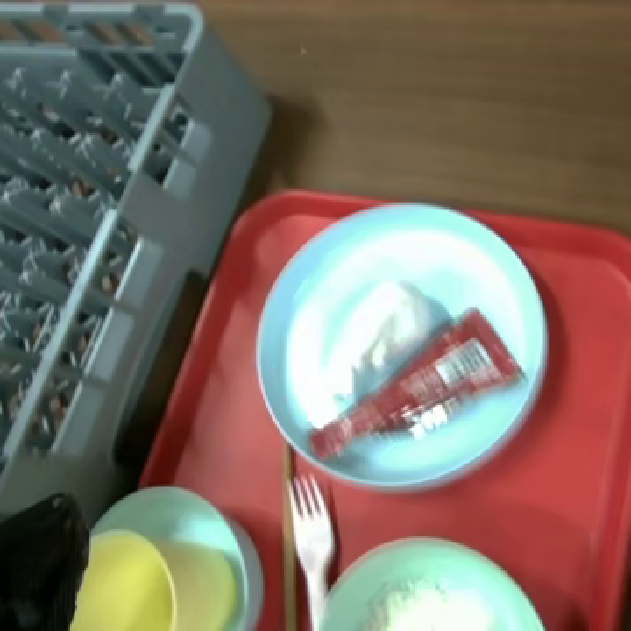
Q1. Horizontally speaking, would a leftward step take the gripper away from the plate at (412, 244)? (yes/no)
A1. Yes.

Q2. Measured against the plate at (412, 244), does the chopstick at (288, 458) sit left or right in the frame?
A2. Left.

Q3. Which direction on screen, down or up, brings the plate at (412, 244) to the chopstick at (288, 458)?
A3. Down.

